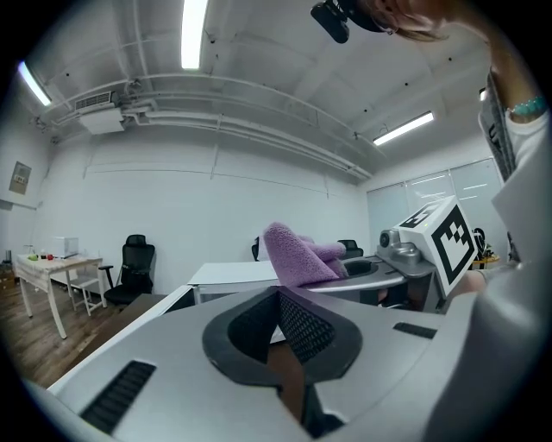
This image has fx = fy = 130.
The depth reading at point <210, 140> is 2.0 m.
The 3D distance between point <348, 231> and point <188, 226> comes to 3.5 m.
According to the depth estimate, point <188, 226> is 1.7 m from the camera.
